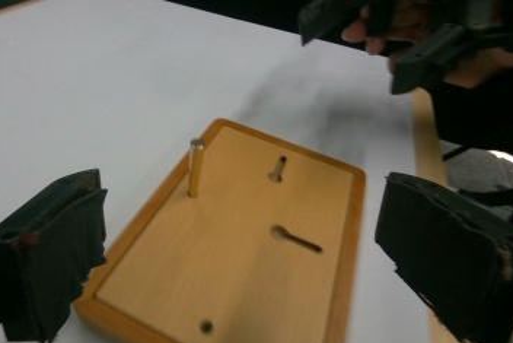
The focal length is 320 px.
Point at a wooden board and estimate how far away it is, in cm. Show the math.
Pixel: (230, 241)
Endpoints: (129, 227), (354, 257)
Size in pixels = √((354 - 129)² + (257 - 227)²) = 227 px
Physical size ≈ 12.6 cm
Depth = focal length · physical size / size in pixels = 320 · 12.6 / 227 = 17.8 cm
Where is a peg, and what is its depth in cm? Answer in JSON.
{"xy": [194, 168], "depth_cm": 17.7}
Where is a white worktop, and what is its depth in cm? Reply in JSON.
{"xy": [48, 94], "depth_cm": 28.8}
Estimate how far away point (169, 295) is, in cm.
14.9
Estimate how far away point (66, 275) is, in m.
0.072
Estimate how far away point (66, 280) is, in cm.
7.2
